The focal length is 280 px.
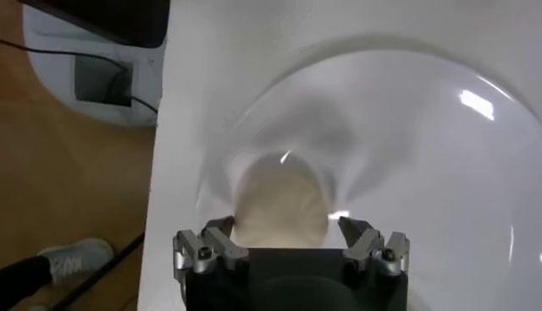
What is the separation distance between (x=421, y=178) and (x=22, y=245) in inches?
54.57

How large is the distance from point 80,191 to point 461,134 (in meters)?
1.20

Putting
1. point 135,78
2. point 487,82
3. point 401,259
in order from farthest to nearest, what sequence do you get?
point 135,78 > point 487,82 > point 401,259

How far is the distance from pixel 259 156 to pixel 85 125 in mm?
1034

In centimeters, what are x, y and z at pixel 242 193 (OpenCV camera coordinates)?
(-2.7, 3.2, 23.8)

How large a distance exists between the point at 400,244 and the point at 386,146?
0.343 ft

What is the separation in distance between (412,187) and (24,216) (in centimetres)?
134.4

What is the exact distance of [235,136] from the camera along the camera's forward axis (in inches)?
8.94

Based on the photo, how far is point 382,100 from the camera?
0.764 ft

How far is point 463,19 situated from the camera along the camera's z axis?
244 millimetres

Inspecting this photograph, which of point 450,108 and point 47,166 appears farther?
point 47,166

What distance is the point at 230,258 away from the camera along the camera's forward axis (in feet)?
0.48

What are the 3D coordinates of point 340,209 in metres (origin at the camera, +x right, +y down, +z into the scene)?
(0.059, 0.047, 0.247)

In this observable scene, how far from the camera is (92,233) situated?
1.03 meters

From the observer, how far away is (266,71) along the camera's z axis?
250 mm

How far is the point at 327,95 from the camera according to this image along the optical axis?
0.23m

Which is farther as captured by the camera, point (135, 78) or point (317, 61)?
point (135, 78)

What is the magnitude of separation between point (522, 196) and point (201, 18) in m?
0.32

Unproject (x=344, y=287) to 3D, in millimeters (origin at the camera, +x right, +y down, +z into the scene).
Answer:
(32, 61, 128)

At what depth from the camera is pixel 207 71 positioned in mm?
252

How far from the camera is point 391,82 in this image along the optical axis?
0.749 ft

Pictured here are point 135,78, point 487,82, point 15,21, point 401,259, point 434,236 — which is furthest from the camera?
point 15,21

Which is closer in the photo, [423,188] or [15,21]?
[423,188]
